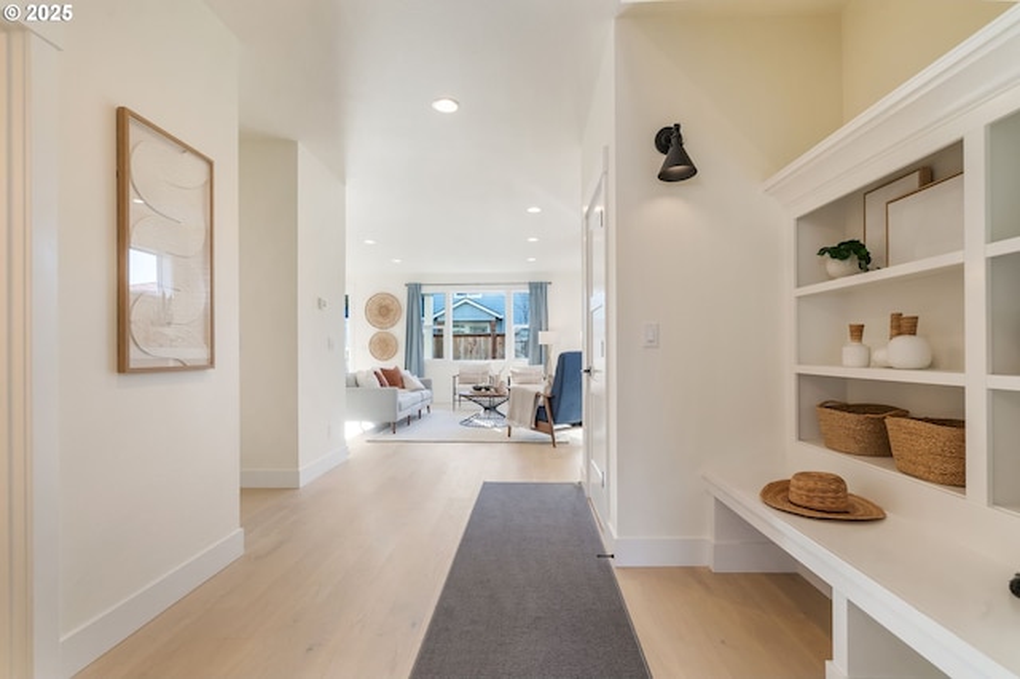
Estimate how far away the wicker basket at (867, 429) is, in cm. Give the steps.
Endpoints: (816, 406), (908, 413)
True size: about 36.9 cm
Size in the image = sqrt((908 - 816)^2 + (413 - 406)^2) = 92 px
Focal length: about 470 px
Depth = focal length * true size / size in the image = 470 * 36.9 / 92 = 188.5 cm
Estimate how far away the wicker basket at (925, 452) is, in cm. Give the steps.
Endpoints: (890, 450), (966, 450)
True size: about 24.6 cm
Size in the image = 966 - 890 = 76 px
Depth = focal length * true size / size in the image = 470 * 24.6 / 76 = 152.1 cm
